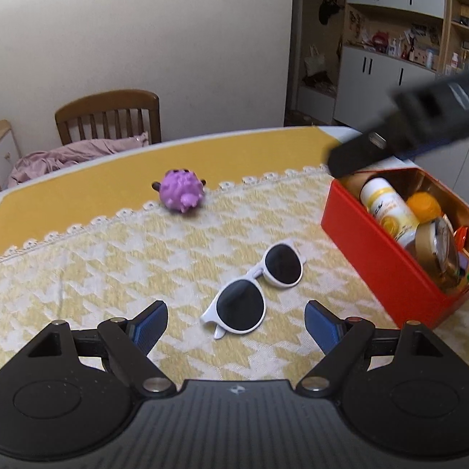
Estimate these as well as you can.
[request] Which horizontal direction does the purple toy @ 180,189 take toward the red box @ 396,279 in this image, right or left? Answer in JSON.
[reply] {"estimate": "right"}
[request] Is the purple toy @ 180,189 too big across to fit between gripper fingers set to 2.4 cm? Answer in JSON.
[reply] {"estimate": true}
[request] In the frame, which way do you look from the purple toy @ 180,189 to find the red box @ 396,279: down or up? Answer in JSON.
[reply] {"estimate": "down"}
